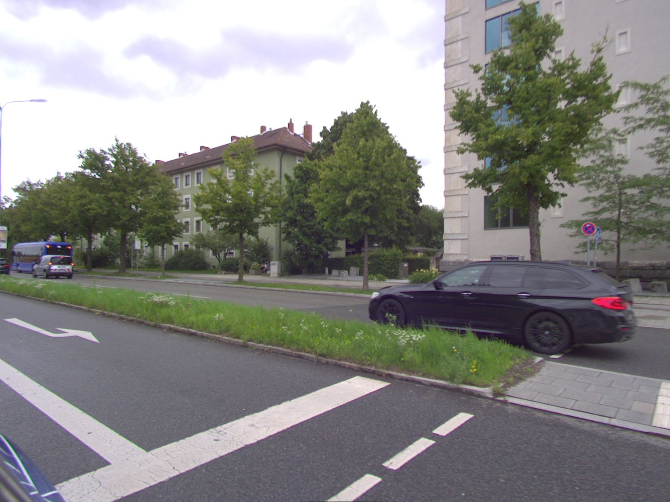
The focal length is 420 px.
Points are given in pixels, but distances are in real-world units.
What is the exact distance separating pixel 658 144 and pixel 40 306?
91.2 ft

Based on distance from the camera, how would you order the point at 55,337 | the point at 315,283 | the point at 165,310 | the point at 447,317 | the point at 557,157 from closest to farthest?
the point at 447,317, the point at 55,337, the point at 165,310, the point at 557,157, the point at 315,283

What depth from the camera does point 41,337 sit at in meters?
8.26

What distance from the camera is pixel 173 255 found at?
184 feet

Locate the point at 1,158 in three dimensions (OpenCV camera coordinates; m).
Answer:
(-18.10, -4.88, 23.19)

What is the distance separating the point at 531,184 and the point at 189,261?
39127mm

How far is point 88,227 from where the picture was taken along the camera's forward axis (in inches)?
1740

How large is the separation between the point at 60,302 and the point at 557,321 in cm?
1399

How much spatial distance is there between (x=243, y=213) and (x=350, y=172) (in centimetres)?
979

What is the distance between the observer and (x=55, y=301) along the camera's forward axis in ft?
44.9

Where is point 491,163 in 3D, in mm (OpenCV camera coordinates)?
(5833, -3167, 15355)

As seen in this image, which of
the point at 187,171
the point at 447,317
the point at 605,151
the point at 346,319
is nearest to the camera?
the point at 447,317

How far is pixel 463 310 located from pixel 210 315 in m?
5.15

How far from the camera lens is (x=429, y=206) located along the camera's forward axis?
55.9 meters

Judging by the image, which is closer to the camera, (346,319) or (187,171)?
(346,319)

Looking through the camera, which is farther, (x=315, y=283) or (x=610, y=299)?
(x=315, y=283)

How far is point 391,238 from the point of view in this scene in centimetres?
3328

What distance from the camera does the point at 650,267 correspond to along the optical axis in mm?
20791

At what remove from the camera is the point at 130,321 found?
32.2 feet

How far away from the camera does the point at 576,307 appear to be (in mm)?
6157

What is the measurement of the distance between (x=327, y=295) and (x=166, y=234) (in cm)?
1871

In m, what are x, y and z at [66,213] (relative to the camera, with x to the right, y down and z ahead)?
(-26.08, -3.61, 41.45)
